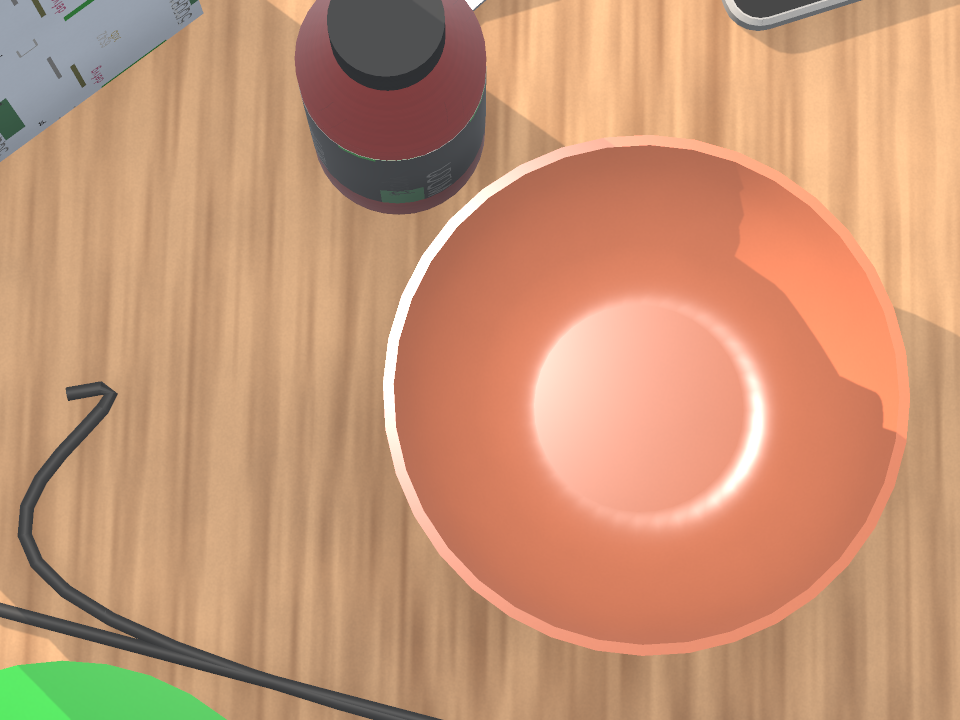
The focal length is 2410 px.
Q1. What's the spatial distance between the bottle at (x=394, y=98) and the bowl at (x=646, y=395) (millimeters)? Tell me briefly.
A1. It comes to 130 mm.

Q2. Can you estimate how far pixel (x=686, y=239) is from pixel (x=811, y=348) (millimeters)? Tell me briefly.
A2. About 48 mm apart.

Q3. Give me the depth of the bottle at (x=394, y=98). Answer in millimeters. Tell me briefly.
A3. Depth: 626 mm.

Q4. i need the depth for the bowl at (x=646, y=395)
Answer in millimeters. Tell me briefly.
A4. It's roughly 702 mm from the lens.

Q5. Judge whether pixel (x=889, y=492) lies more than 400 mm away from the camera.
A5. yes

